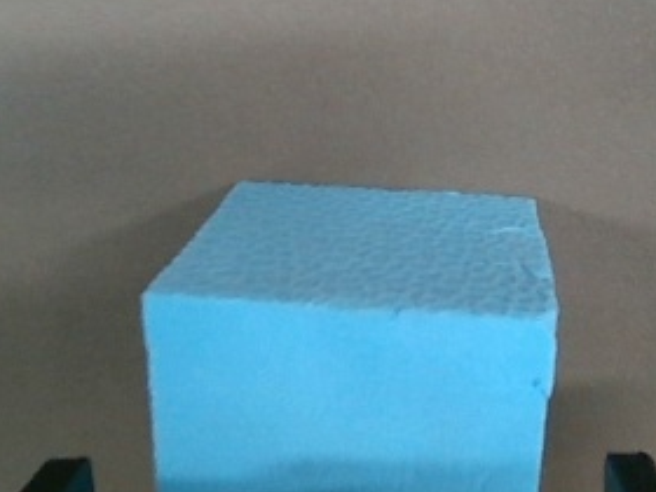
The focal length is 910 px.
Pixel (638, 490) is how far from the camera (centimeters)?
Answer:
Approx. 13.5 cm.
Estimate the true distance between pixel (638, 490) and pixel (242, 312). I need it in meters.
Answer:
Approx. 0.064 m.
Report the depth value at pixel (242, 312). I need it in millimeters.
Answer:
Approx. 134 mm.
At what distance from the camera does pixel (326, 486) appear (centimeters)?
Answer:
Approx. 14.1 cm.
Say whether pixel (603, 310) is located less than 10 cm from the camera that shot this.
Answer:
No.
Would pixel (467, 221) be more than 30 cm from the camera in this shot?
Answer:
No.
